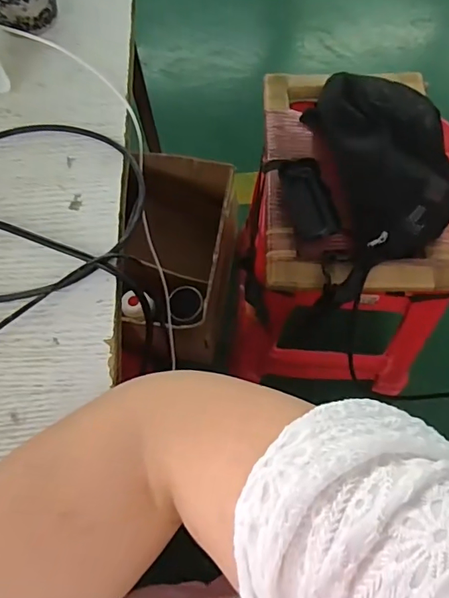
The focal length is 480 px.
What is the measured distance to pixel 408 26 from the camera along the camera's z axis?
4.236ft

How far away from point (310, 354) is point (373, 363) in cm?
11.3

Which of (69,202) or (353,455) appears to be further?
(69,202)

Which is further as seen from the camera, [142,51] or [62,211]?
[142,51]

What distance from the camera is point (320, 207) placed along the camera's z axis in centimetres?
57.7

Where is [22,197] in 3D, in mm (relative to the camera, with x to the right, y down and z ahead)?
(-153, -78, 365)

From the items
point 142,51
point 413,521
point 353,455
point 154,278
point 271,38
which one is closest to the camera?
point 413,521

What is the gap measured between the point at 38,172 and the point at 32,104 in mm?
72

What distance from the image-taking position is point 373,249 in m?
0.534

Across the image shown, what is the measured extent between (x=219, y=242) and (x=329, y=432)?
2.261 ft

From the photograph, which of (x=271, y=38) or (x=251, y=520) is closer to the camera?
(x=251, y=520)

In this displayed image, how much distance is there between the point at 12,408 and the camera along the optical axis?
310 millimetres

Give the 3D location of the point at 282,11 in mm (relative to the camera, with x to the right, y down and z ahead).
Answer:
(211, -1045, 1638)

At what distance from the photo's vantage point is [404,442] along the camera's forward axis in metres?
0.196

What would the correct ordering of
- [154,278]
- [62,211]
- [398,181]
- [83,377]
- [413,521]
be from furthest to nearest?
[154,278]
[398,181]
[62,211]
[83,377]
[413,521]

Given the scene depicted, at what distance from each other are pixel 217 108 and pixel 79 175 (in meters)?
1.043

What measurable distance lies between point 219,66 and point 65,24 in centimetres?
100.7

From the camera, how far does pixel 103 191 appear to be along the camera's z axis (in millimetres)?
370

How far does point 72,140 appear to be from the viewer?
381 millimetres

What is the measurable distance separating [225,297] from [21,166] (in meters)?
0.611

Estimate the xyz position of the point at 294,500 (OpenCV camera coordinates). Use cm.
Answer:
(2.7, 7.7, 18.8)

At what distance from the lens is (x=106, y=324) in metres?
0.329

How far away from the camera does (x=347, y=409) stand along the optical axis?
0.221m
